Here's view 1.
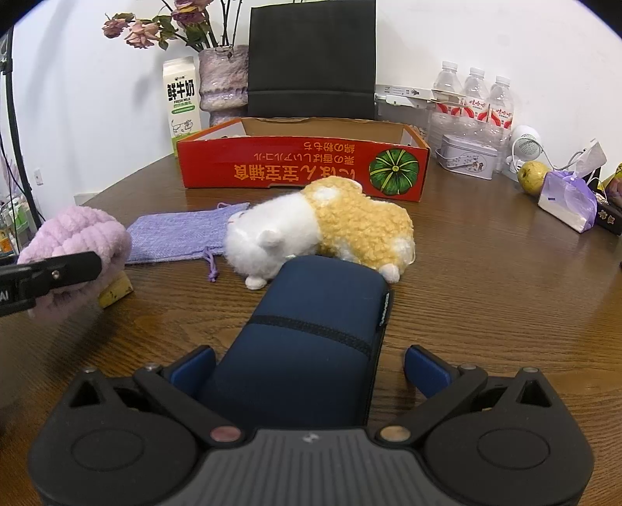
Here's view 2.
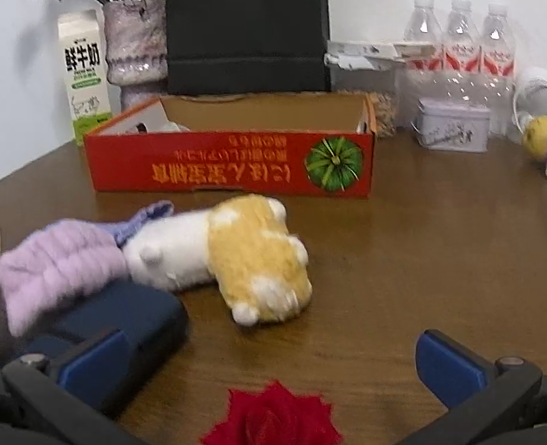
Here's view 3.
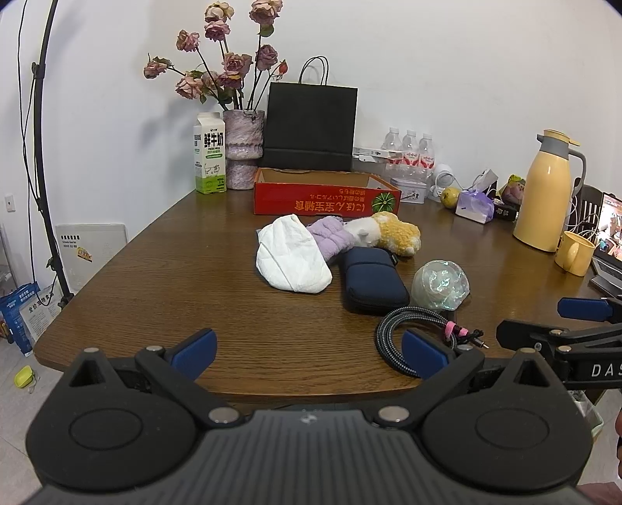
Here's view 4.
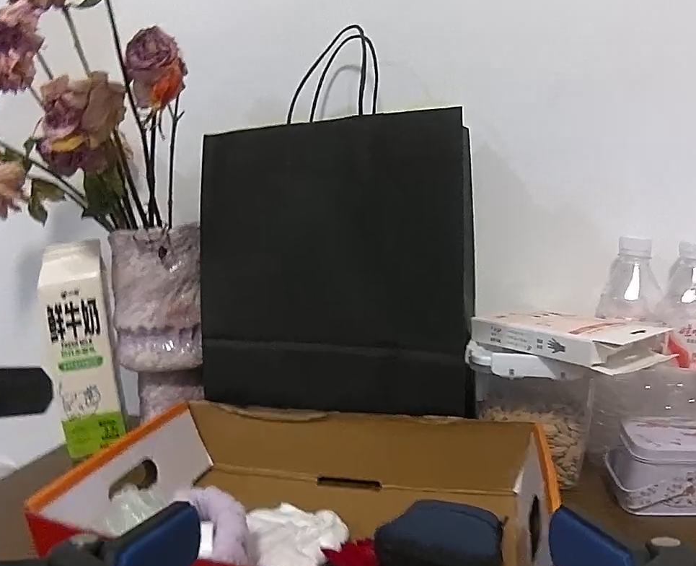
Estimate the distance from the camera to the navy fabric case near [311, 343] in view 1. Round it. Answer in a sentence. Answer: The depth of the navy fabric case near [311, 343] in view 1 is 12cm.
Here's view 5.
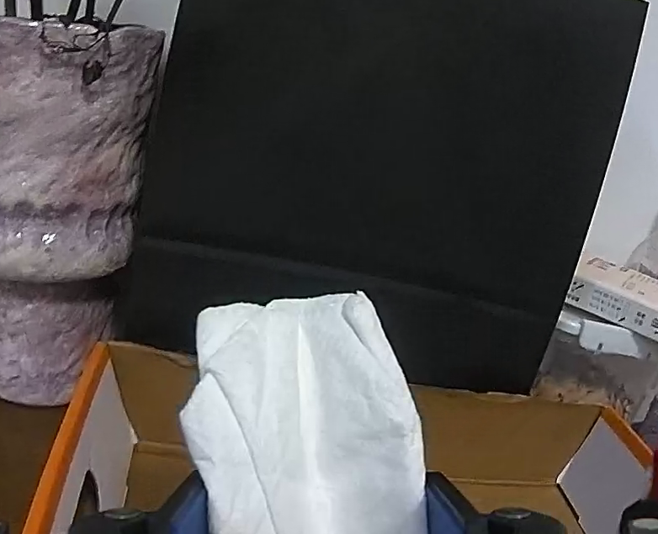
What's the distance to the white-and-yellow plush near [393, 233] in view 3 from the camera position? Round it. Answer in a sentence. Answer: Relative to the camera, the white-and-yellow plush near [393, 233] in view 3 sits at a depth of 44cm.
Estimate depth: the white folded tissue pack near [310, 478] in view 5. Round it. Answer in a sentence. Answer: From the lens, the white folded tissue pack near [310, 478] in view 5 is about 13cm away.
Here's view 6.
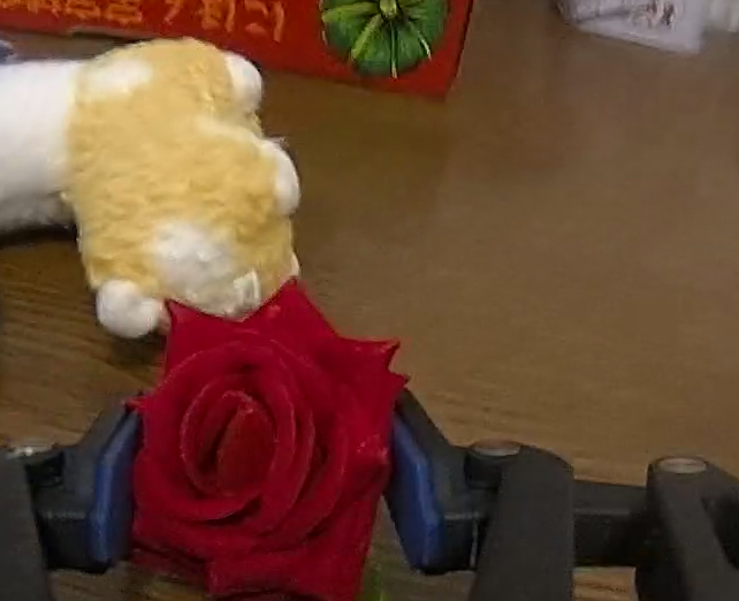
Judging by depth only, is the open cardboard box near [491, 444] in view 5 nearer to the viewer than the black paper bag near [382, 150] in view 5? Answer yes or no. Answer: no
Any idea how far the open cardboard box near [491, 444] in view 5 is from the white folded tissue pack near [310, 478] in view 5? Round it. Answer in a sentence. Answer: The 3D distance between the open cardboard box near [491, 444] in view 5 and the white folded tissue pack near [310, 478] in view 5 comes to 28cm.
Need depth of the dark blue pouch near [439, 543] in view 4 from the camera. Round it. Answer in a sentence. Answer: The dark blue pouch near [439, 543] in view 4 lies at roughly 25cm from the camera.
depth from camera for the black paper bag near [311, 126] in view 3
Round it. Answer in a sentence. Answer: By my estimate, the black paper bag near [311, 126] in view 3 is 75cm from the camera.
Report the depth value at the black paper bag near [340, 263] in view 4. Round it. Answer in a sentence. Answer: From where the picture was taken, the black paper bag near [340, 263] in view 4 is about 45cm away.
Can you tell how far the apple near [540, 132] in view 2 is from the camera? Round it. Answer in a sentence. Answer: The distance from the camera to the apple near [540, 132] in view 2 is 51cm.
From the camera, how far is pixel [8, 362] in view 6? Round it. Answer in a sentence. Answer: The distance between the lens and pixel [8, 362] in view 6 is 20cm.
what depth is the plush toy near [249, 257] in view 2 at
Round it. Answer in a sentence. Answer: The range from the camera to the plush toy near [249, 257] in view 2 is 26cm.
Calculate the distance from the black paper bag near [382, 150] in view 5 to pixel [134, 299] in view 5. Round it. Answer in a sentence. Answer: distance from the black paper bag near [382, 150] in view 5 to pixel [134, 299] in view 5 is roughly 16cm
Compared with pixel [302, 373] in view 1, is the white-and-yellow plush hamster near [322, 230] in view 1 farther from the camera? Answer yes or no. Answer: yes
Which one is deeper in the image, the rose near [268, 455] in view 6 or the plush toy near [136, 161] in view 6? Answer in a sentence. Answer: Checking the plush toy near [136, 161] in view 6 against the rose near [268, 455] in view 6, the farther from the camera turns out to be the plush toy.
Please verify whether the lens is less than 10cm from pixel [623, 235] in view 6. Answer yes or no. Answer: no
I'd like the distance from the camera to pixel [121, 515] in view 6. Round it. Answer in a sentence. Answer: The picture puts pixel [121, 515] in view 6 at a depth of 10cm.
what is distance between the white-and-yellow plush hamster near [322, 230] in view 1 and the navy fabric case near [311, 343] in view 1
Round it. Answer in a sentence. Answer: As the crow flies, the white-and-yellow plush hamster near [322, 230] in view 1 to the navy fabric case near [311, 343] in view 1 is 10cm.
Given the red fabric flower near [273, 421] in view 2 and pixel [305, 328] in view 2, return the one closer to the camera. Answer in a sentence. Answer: Comparing how far the red fabric flower near [273, 421] in view 2 and pixel [305, 328] in view 2 are from the camera, the nearer is the red fabric flower near [273, 421] in view 2.
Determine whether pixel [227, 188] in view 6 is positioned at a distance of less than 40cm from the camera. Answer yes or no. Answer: yes
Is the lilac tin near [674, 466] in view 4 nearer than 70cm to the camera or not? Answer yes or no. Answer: yes
